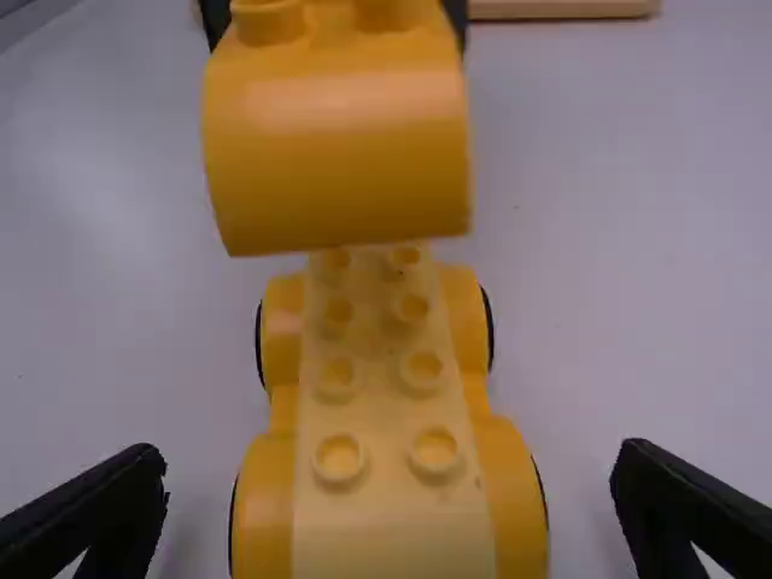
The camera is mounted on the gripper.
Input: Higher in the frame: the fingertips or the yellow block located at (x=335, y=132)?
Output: the yellow block located at (x=335, y=132)
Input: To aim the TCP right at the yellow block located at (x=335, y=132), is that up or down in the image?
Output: up
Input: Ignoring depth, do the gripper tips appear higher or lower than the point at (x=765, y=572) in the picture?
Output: higher
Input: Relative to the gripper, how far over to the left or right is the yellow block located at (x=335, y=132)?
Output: left by 0.7 centimeters
